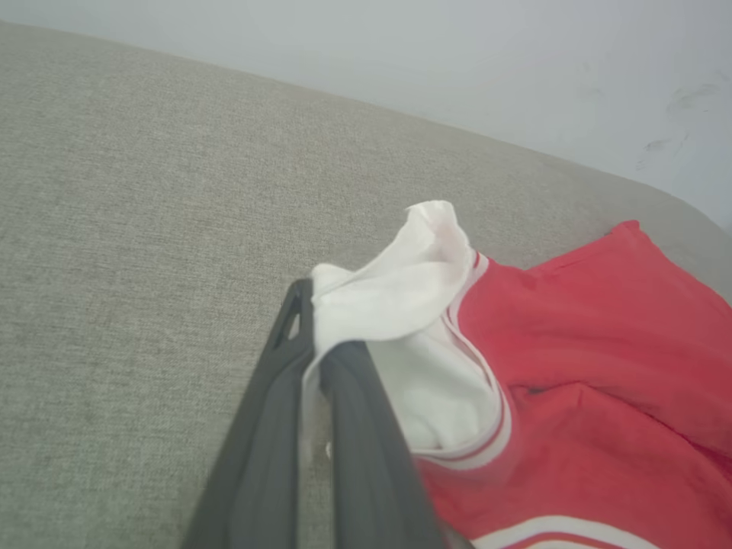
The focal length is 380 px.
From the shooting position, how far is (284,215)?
23.0cm

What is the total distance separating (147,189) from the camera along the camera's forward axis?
8.06 inches

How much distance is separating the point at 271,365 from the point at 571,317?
23.3 centimetres

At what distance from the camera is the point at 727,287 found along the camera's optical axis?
1.349 feet

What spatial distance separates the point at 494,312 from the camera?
23.8cm

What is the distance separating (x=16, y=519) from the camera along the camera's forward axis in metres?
0.108

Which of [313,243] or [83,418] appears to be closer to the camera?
[83,418]

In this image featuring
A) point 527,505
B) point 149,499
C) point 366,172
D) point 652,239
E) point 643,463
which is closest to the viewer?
point 149,499

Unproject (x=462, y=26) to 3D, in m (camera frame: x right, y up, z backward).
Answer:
(0.142, 0.368, -0.547)

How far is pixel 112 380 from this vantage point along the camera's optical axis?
141 mm

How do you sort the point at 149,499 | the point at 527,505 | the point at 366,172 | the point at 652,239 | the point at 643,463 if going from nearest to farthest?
the point at 149,499
the point at 527,505
the point at 643,463
the point at 366,172
the point at 652,239

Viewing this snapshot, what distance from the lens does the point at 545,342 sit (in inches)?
9.45

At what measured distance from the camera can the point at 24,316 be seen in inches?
5.51

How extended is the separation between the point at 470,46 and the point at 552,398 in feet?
1.815

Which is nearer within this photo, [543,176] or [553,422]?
[553,422]

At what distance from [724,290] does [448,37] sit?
47.1 centimetres

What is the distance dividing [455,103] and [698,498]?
0.594 meters

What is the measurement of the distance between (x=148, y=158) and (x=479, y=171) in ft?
0.969

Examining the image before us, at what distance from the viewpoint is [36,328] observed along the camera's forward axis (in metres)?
0.139

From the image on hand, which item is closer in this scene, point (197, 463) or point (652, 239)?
point (197, 463)

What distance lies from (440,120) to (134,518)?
0.673 meters

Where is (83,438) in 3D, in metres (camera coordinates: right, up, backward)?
(-0.104, -0.061, -0.127)

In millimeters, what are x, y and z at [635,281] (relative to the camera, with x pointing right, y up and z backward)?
(224, -6, -328)
